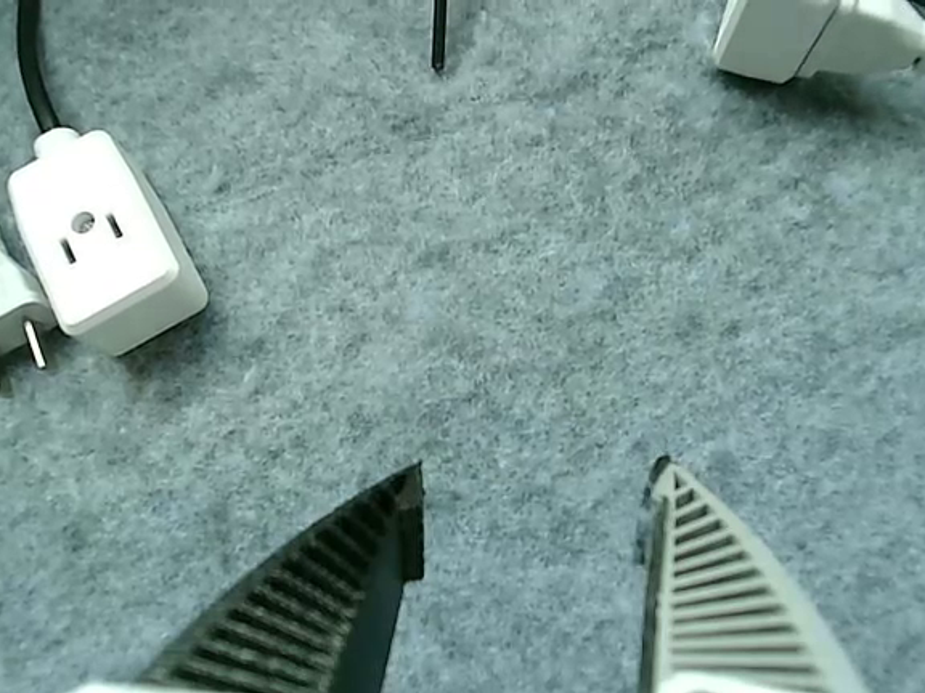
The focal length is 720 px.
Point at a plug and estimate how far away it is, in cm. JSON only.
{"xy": [121, 281], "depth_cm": 16.3}
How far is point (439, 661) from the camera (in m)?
0.159
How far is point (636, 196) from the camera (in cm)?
18.0
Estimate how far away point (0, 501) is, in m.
0.174
